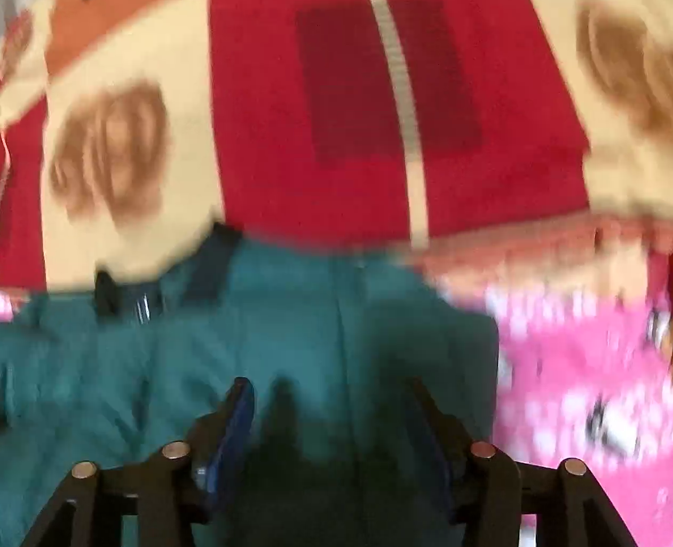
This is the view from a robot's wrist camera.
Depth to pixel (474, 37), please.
7.0 in

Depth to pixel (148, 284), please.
9.9 in

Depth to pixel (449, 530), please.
4.0 in

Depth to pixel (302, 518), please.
4.1 in

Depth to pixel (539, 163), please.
7.3 in

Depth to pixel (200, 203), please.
9.2 in

